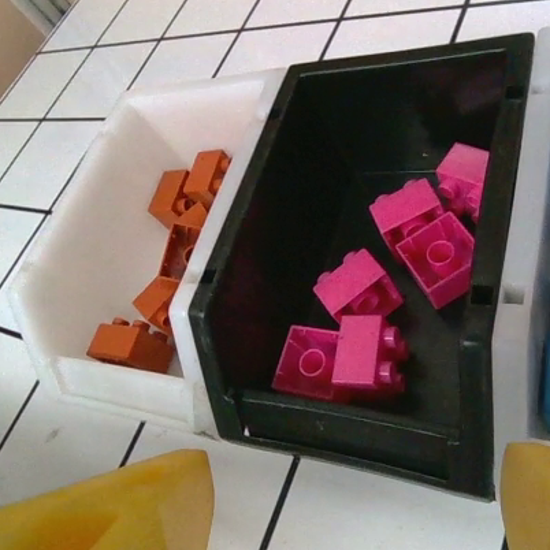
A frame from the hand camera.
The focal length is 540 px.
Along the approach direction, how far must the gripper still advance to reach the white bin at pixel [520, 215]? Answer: about 10.6 centimeters
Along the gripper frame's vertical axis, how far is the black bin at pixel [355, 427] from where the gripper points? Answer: down by 7.2 centimeters
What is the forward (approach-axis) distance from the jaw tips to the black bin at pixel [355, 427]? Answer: about 9.2 centimeters
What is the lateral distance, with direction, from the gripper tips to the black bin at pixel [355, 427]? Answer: right by 0.3 centimeters
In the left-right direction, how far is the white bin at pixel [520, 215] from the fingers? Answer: right by 5.8 centimeters
